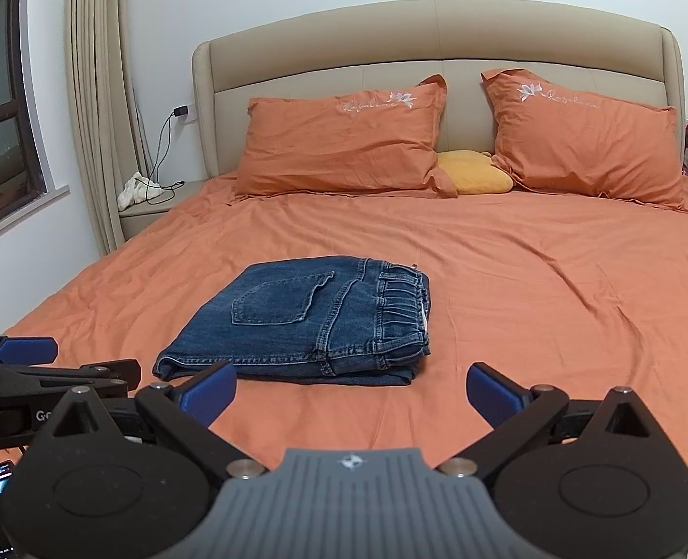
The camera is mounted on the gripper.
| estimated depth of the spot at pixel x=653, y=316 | 39.7 cm. |
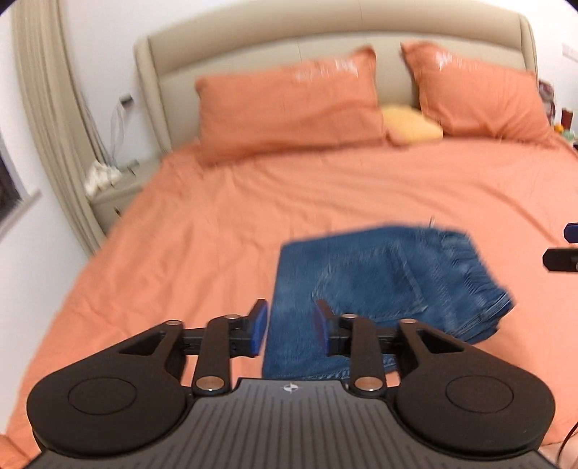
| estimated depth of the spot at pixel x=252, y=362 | 34.1 cm. |
